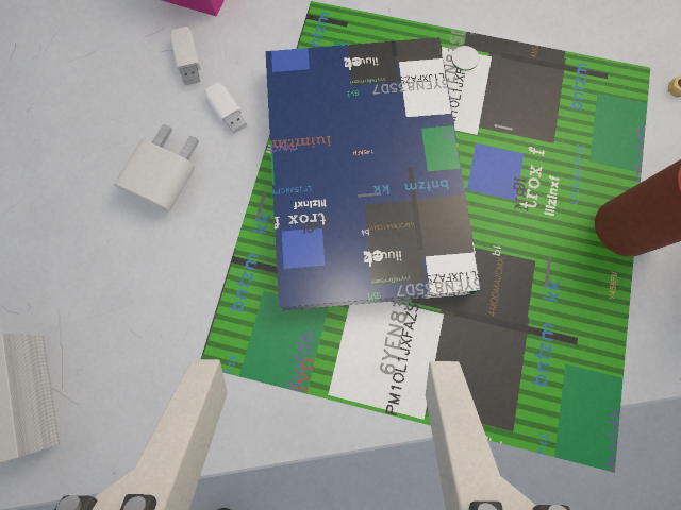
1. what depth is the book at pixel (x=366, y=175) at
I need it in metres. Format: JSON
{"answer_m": 0.284}
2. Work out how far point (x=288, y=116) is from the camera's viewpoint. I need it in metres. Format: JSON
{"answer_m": 0.295}
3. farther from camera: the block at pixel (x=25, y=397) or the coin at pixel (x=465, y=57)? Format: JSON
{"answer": "coin"}
